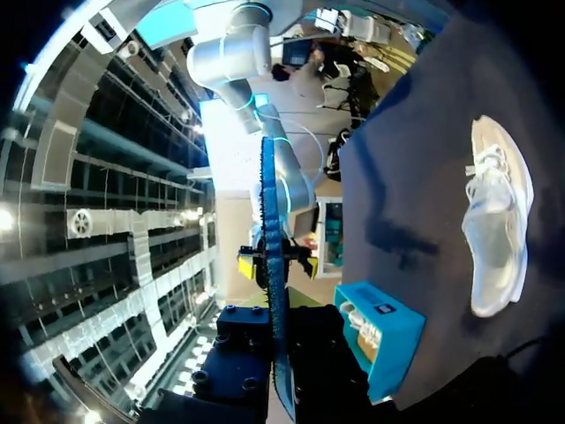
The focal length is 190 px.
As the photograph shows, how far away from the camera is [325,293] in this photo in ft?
8.55

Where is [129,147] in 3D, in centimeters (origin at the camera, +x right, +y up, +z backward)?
(-403.1, 182.7, -350.5)

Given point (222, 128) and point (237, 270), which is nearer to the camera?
point (222, 128)

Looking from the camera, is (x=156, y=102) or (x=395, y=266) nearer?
(x=395, y=266)

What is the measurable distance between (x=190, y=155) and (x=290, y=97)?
5980 mm

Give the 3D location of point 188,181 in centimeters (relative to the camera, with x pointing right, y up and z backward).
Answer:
(-359.6, 136.6, -658.5)

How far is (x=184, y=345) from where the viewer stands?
4.85 metres

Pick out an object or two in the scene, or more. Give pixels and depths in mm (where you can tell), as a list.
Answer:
- dark table (415, 177): 388 mm
- insole (273, 265): 76 mm
- shoe (499, 229)

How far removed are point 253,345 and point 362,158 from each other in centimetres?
78.5

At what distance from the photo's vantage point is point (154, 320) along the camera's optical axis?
151.96 inches

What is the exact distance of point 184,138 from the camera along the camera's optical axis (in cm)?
594.4

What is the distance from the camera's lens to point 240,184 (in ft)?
6.62

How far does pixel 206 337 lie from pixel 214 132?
24.134 ft

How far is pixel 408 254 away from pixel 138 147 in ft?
18.51

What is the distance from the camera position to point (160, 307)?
4.47 metres

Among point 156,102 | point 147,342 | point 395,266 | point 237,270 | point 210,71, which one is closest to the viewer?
point 210,71

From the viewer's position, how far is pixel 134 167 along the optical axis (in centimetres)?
424.6

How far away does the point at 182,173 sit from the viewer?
5936mm
